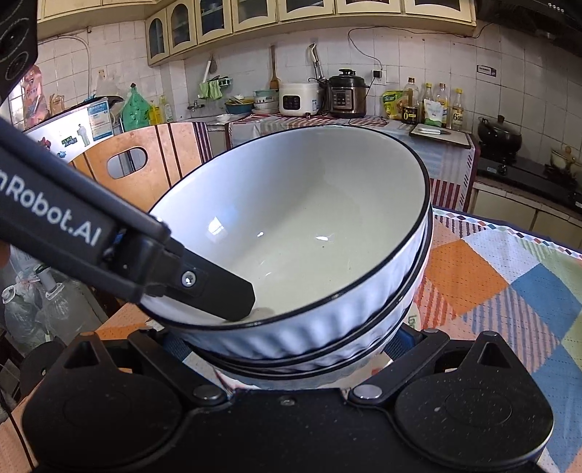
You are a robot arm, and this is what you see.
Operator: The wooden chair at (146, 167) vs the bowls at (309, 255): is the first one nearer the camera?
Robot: no
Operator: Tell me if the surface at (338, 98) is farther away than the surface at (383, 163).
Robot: yes
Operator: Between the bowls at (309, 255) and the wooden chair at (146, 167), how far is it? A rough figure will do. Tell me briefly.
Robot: Somewhere around 523 millimeters.
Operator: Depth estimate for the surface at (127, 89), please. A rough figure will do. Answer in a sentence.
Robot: The surface at (127, 89) sits about 1649 millimeters away.
